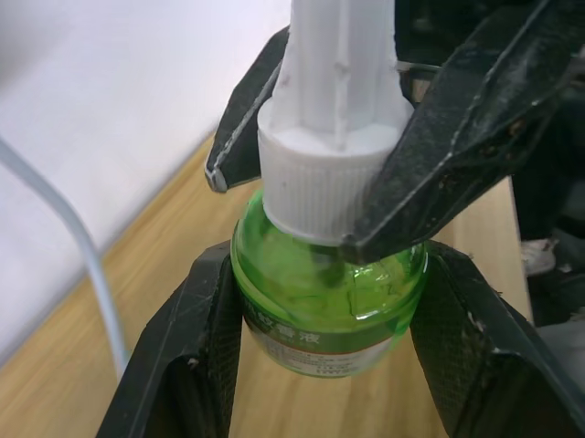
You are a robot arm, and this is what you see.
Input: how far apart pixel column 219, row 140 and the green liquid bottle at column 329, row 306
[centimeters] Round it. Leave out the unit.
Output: 4
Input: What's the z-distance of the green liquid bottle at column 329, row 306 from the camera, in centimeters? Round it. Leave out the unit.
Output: 6
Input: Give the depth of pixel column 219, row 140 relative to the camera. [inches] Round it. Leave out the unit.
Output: 3
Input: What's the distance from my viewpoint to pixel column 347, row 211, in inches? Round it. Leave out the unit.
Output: 2
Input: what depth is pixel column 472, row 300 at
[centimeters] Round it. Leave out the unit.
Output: 6
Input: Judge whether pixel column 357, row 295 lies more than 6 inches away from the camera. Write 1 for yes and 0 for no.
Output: 0
